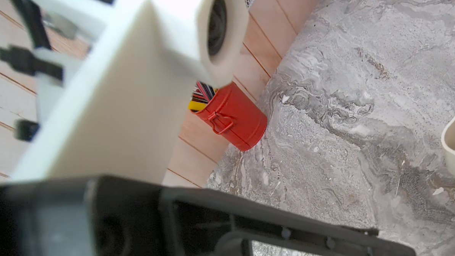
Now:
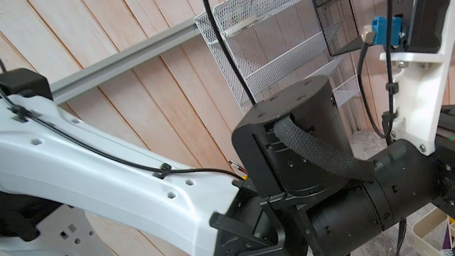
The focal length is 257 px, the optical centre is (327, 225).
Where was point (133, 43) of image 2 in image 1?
out of view
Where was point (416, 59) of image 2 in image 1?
moved
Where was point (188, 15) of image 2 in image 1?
out of view
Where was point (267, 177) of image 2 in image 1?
moved
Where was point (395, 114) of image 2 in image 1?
moved
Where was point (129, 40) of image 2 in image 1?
out of view
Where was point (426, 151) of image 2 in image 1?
out of view
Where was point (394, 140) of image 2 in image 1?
moved
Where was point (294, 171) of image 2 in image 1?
moved
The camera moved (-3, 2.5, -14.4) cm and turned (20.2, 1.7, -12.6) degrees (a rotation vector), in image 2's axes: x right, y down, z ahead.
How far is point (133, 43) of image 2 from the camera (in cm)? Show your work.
Same point in image 1: out of view, so can't triangulate
Depth ≈ 55.1 cm
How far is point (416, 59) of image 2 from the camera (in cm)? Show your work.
Same point in image 1: it moved, so can't triangulate
Depth ≈ 16.5 cm
